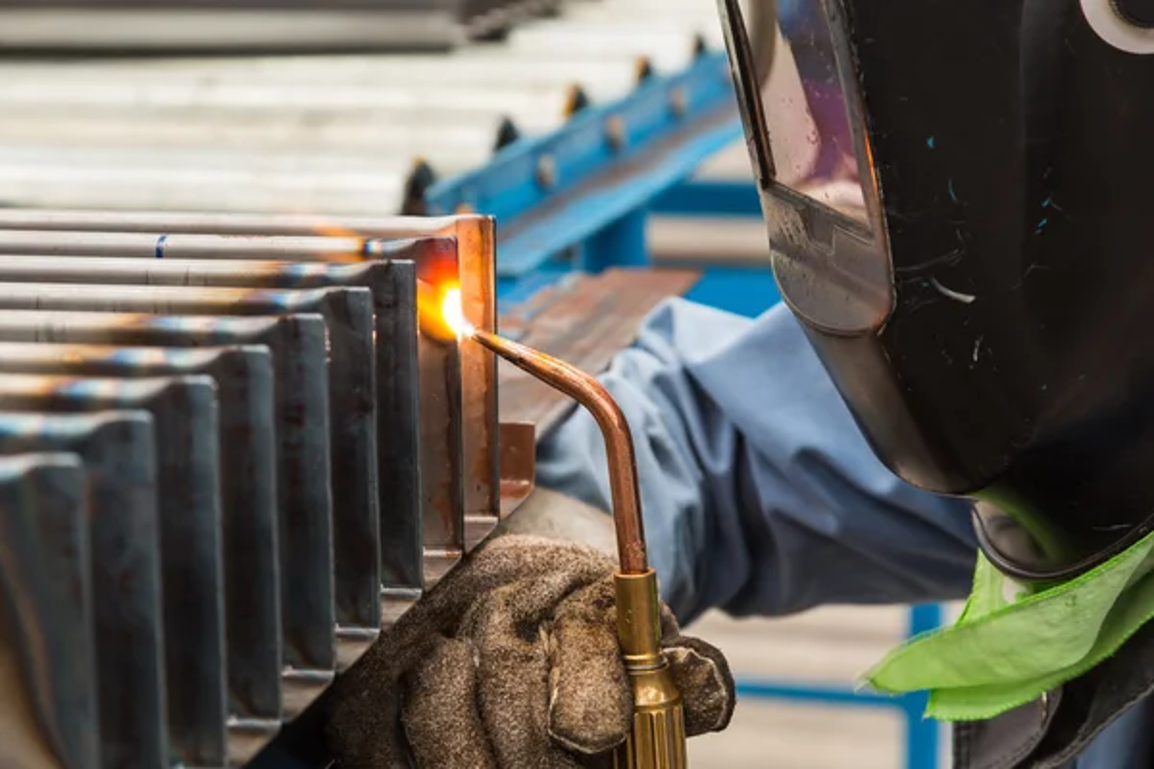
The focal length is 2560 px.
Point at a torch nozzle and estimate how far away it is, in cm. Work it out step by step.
Location: (608, 429)
Opposite edges: (481, 329), (647, 570)
Apparent size = √((647 - 481)² + (570 - 329)²) = 293 px
Physical size ≈ 10.4 cm
Depth = focal length × physical size / apparent size = 2560 × 10.4 / 293 = 90.9 cm
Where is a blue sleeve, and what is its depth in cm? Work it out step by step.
Location: (760, 473)
Opposite edges: (602, 377), (960, 596)
Apparent size = √((960 - 602)² + (596 - 377)²) = 420 px
Physical size ≈ 20.3 cm
Depth = focal length × physical size / apparent size = 2560 × 20.3 / 420 = 123.7 cm
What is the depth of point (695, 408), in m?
1.241
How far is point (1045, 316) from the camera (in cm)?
93.7
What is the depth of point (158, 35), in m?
1.781
